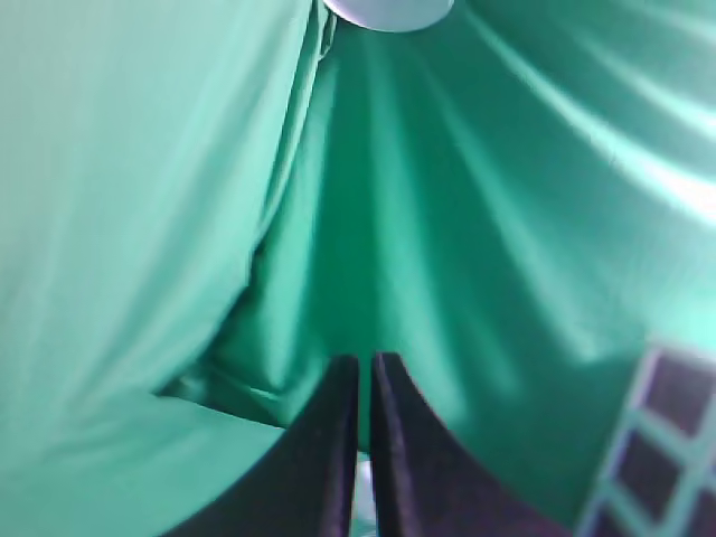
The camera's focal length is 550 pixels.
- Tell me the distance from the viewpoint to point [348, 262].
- Point [348, 262] has a depth from the camera of 0.792 m.
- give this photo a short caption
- gripper in front of draped green fabric
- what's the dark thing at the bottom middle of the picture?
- it's the gripper, with two dark fingers pointing up into the view.
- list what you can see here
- green cloth, dark gripper fingers, a rounded whitish object, a small white object, a dark gridded object with green edges
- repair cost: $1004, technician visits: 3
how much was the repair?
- $1004
